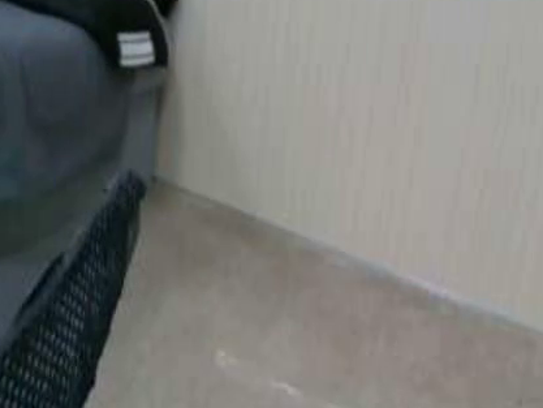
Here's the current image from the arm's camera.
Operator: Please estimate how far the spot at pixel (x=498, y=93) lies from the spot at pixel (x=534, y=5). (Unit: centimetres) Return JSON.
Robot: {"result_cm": 13.0}
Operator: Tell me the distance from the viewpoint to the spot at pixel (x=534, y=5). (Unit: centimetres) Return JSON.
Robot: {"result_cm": 107.3}
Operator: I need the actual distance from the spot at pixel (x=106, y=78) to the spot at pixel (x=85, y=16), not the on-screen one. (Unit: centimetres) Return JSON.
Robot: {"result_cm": 8.5}
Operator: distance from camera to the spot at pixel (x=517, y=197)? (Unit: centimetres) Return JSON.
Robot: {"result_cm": 114.3}
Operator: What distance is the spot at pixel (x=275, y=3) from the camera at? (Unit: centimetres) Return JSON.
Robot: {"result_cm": 128.3}
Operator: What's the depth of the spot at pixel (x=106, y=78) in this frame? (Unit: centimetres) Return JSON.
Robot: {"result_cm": 118.8}
